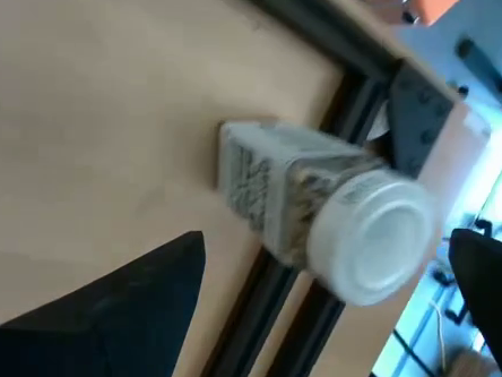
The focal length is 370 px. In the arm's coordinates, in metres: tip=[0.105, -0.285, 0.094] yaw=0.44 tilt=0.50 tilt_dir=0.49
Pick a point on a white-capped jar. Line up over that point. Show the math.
White-capped jar: pixel (340, 215)
Spot straight below the gripper: (284, 219)
Error right in the picture ~ 0.010 m
Error up in the picture ~ 0.006 m
Picture right, in the arm's axes = (cos(yaw), sin(yaw)) = (cos(0.44), sin(0.44)) = (0.905, 0.426)
Picture up, in the arm's axes = (-sin(yaw), cos(yaw)) = (-0.426, 0.905)
Move = error right * picture right + error up * picture up = 0.010 * (0.905, 0.426) + 0.006 * (-0.426, 0.905) = (0.006, 0.010) m
New position = tip + move = (0.105, -0.285) + (0.006, 0.010) = (0.111, -0.275) m
Length of the move = sqrt(0.006**2 + 0.010**2) = 0.012 m
Lined up already (within 0.02 m)? 0.012 < 0.02, so yes
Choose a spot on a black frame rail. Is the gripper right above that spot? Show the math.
Black frame rail: pixel (380, 80)
Spot straight below the gripper: (284, 219)
Error right in the picture ~ 0.097 m
Error up in the picture ~ 0.043 m
Picture right, in the arm's axes = (cos(yaw), sin(yaw)) = (cos(0.44), sin(0.44)) = (0.905, 0.426)
Picture up, in the arm's axes = (-sin(yaw), cos(yaw)) = (-0.426, 0.905)
Move = error right * picture right + error up * picture up = 0.097 * (0.905, 0.426) + 0.043 * (-0.426, 0.905) = (0.069, 0.080) m
New position = tip + move = (0.105, -0.285) + (0.069, 0.080) = (0.174, -0.205) m
Length of the move = sqrt(0.069**2 + 0.080**2) = 0.106 m
Lined up (within 0.02 m)? 0.106 >= 0.02, so no
